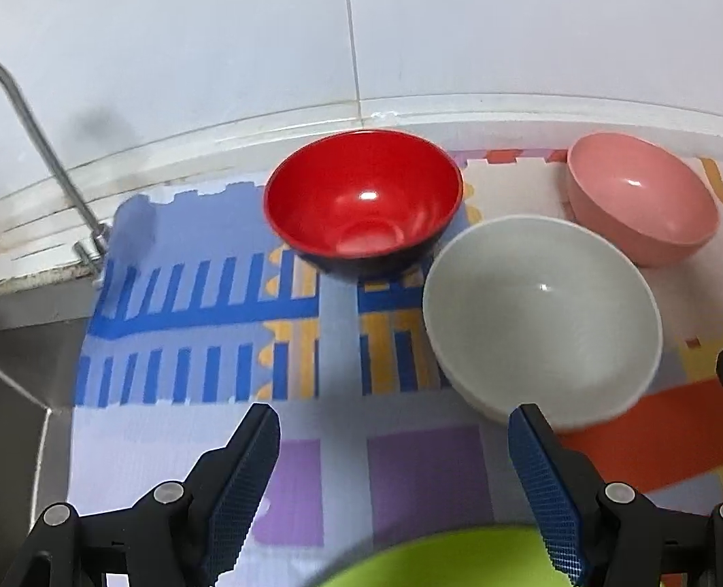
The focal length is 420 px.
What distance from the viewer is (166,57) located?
259mm

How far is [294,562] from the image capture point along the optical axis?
17.4cm

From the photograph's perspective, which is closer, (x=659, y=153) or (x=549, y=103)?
(x=659, y=153)

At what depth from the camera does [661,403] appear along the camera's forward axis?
0.196m

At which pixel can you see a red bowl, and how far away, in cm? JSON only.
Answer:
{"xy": [361, 200], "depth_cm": 28.3}

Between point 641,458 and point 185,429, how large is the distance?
262 millimetres

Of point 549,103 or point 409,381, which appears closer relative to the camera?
point 409,381

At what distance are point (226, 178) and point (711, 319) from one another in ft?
1.312

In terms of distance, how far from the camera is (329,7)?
9.63 inches

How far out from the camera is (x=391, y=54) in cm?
27.8

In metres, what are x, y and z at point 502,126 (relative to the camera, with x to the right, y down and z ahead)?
(0.115, -0.140, 0.313)

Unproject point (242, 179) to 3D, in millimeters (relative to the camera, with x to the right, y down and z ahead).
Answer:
(-101, -96, 333)

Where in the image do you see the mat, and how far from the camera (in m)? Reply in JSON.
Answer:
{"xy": [181, 317], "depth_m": 0.272}

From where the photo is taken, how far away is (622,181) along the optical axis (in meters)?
0.280

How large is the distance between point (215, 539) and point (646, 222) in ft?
1.101

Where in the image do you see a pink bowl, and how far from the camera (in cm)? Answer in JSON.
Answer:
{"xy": [639, 195], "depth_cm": 27.6}

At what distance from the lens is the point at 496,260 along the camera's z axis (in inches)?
9.00

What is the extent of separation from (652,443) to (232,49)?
0.381m

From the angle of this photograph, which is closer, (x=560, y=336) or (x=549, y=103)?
(x=560, y=336)

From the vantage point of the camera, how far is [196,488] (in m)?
0.075

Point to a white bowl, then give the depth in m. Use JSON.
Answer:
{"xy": [542, 317], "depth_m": 0.233}
